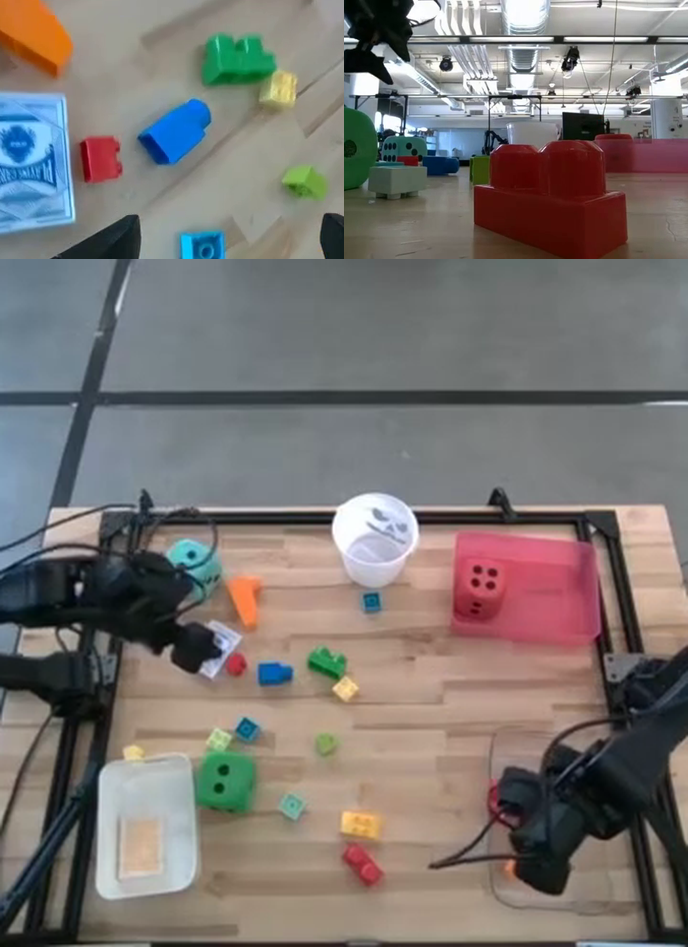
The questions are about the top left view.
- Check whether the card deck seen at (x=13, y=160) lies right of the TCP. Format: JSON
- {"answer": false}
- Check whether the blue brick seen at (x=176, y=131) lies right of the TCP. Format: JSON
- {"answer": false}
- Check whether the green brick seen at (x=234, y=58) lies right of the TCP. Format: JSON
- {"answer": true}
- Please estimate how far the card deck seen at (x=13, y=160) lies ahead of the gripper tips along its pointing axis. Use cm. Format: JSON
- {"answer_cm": 11.0}
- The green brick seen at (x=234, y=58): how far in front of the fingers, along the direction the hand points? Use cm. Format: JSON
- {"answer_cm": 20.7}
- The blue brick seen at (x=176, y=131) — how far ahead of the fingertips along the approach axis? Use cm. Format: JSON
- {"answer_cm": 15.8}
